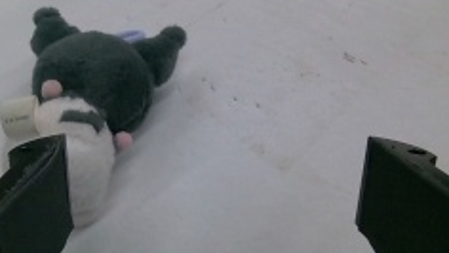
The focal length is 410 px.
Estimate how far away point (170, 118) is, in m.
0.244
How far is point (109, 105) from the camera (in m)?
0.200
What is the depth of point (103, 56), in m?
0.205
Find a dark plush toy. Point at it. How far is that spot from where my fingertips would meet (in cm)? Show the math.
Where the fingertips would meet: pixel (210, 168), depth ≈ 11.4 cm
Dark plush toy: pixel (109, 69), depth ≈ 20.2 cm
Ahead = object depth − fingertip depth = 20.2 − 11.4 = 8.8 cm
Right of the fingertips ≈ -4.2 cm
Down from the fingertips ≈ -4.3 cm
Distance = √(ahead² + right² + down²) = √(8.8² + (-4.2)² + (-4.3)²) = 10.7 cm
